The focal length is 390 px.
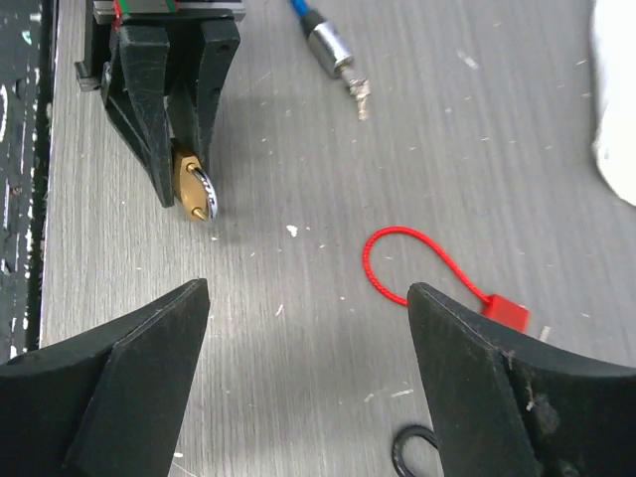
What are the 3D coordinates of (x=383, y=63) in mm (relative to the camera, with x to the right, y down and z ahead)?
(66, -168, 363)

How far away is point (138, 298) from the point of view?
0.295m

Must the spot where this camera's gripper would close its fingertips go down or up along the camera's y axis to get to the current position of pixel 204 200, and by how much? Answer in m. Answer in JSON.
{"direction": "up", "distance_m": 0.045}

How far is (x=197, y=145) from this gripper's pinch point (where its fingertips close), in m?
0.156

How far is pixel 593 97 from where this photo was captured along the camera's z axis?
0.379 meters

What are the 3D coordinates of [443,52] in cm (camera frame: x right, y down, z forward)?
(12.6, -18.4, 37.3)

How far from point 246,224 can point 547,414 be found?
0.273m

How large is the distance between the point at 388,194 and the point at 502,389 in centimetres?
26.9

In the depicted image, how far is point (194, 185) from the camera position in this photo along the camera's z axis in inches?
9.87

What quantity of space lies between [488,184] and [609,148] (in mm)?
109

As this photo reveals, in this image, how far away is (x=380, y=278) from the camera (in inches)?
12.50

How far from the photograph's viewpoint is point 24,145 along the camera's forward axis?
0.311 m

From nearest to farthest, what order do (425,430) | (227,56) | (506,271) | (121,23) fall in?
1. (121,23)
2. (227,56)
3. (425,430)
4. (506,271)

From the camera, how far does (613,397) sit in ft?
0.161

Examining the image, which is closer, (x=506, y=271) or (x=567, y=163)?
(x=506, y=271)

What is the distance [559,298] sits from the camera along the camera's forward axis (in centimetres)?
33.0

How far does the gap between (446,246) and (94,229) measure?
0.285 m

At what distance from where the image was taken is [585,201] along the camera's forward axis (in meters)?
0.354

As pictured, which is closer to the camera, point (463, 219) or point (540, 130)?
point (463, 219)

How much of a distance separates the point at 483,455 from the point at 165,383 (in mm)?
83

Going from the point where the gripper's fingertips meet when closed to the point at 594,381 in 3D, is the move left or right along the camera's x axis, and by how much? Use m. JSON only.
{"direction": "right", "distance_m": 0.040}

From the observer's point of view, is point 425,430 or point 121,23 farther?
point 425,430

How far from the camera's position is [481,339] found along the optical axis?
0.089 m

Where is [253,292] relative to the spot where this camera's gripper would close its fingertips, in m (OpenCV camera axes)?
(-0.044, 0.021, 0.155)

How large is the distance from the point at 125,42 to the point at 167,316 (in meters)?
0.147

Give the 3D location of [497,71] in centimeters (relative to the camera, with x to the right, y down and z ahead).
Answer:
(17.9, -16.7, 37.5)

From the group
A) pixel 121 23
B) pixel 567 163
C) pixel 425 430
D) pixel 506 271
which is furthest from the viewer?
pixel 567 163
